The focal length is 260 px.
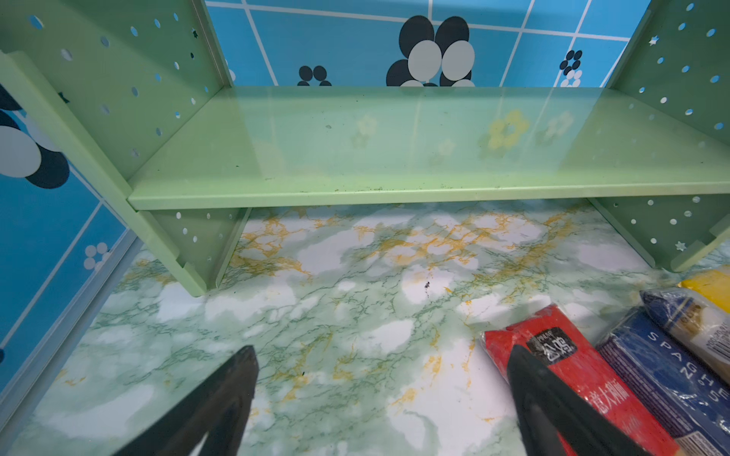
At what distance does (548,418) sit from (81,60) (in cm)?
27.6

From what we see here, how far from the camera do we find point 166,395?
0.198 m

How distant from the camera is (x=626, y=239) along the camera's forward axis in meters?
0.323

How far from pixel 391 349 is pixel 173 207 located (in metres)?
0.199

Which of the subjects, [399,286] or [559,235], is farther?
[559,235]

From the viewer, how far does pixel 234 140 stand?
8.71 inches

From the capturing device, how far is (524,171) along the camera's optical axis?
0.199m

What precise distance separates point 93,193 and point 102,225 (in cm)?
4.0

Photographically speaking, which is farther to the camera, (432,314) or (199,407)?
(432,314)

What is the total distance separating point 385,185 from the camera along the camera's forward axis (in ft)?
0.599

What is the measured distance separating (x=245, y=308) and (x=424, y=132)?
0.234 metres

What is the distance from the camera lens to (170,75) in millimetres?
221

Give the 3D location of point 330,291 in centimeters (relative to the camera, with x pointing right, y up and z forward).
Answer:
(-5.2, -7.7, 26.4)

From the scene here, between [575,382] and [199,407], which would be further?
[575,382]

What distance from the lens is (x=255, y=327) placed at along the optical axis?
9.29 inches

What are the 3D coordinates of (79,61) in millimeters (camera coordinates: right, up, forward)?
(-178, 82, 151)

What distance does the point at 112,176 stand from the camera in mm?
156

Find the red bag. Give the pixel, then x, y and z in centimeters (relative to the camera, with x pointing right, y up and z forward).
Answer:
(560, 363), at (13.4, -10.7, 19.2)
